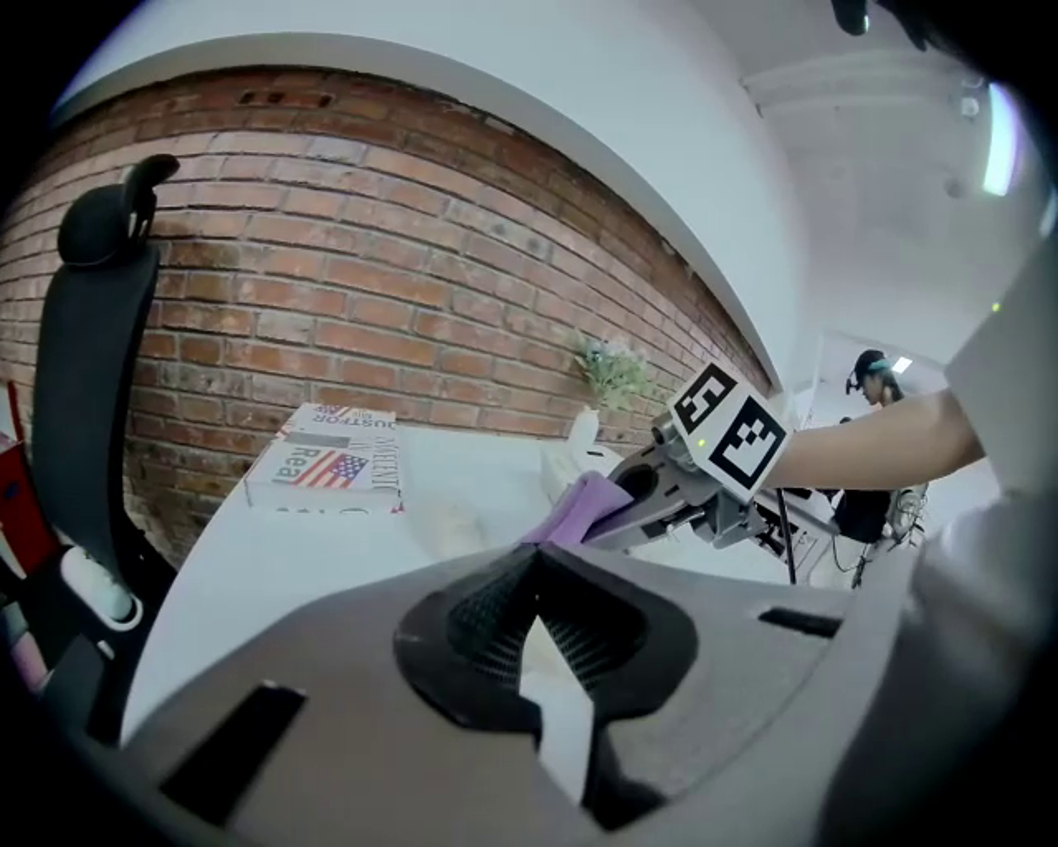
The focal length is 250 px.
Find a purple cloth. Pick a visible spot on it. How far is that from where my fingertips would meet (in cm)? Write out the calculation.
Where the fingertips would meet: at (548, 536), depth ≈ 11.0 cm
Purple cloth: at (592, 498), depth ≈ 20.7 cm
Forward = object depth - fingertip depth = 20.7 - 11.0 = 9.7 cm
Right of the fingertips ≈ 4.5 cm
Down from the fingertips ≈ 1.3 cm
Total distance = √(forward² + right² + down²) = √(9.7² + 4.5² + 1.3²) = 10.8 cm
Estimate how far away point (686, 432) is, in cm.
16.7
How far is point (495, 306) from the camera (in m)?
0.506
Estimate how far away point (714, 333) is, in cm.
97.1
